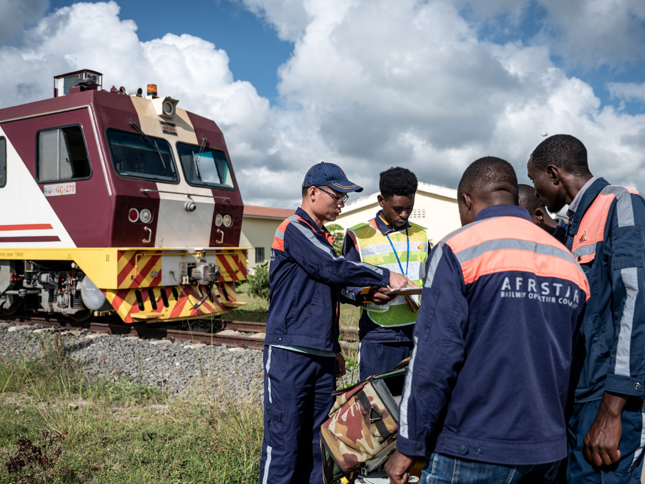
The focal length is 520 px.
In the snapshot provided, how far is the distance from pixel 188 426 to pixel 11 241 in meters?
6.18

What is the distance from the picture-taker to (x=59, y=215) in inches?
319

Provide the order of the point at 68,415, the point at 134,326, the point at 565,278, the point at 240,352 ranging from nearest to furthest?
the point at 565,278 < the point at 68,415 < the point at 240,352 < the point at 134,326

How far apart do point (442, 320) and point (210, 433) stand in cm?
291

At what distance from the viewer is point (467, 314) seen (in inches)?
71.7

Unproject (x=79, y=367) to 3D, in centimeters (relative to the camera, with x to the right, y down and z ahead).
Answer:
(-304, 157, 651)

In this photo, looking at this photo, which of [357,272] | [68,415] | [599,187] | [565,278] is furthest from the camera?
[68,415]

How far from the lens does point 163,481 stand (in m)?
3.42

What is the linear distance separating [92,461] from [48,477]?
37 cm

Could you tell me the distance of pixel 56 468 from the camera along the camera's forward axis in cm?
351

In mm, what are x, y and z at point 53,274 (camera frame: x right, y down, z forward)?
(-4434, 535, 8568)

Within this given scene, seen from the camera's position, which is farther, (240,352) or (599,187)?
(240,352)

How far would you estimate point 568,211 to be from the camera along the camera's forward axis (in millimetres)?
2556

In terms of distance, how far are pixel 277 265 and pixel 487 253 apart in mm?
1567

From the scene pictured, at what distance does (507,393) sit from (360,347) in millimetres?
1767

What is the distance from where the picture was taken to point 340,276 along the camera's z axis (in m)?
2.97

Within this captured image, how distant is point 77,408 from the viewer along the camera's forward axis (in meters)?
5.08

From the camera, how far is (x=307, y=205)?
3.26 metres

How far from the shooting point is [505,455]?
1749 millimetres

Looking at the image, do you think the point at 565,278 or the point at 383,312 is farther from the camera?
the point at 383,312

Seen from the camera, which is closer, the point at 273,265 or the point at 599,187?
the point at 599,187

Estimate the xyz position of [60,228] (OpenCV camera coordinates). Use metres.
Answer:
(-4.09, -0.21, 8.11)

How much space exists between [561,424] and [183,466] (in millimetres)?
2725
